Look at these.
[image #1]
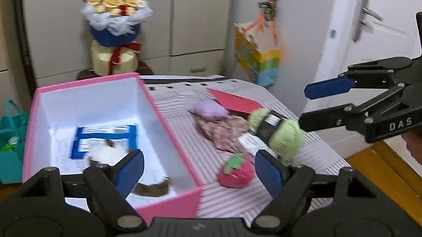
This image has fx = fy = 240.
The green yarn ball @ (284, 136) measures 6.9 cm across.
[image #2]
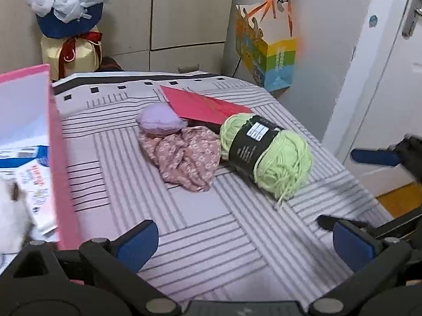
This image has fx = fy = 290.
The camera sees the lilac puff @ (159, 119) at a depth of 33.0 cm.
